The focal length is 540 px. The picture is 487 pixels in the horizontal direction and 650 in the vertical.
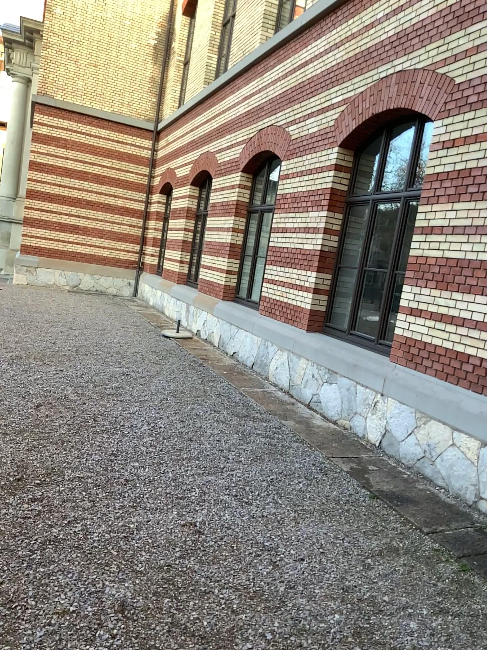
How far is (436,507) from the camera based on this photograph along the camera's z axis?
3.96 meters

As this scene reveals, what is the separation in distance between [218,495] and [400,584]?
131cm

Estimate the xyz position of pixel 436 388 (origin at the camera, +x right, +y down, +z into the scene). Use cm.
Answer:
(168, 61, 466)

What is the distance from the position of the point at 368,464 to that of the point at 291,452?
2.18 feet

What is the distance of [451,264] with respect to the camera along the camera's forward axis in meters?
4.64

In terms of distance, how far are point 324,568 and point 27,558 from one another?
1571 millimetres

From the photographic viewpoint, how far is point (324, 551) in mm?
3160

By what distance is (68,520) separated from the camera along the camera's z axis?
311 cm

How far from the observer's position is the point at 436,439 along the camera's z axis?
4555mm

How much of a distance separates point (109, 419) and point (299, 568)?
256 cm

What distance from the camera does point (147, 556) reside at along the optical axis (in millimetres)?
2865

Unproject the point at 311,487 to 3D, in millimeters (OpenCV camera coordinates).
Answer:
(524, 1280, 4051)

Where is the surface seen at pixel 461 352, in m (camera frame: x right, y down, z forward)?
(1.82, 0.29, 4.45)

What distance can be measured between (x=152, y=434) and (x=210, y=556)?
6.26 feet

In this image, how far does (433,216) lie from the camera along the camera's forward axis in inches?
194

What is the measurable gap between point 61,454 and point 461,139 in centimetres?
423

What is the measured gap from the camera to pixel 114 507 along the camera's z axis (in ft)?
10.9

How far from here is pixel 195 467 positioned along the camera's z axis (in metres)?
4.15
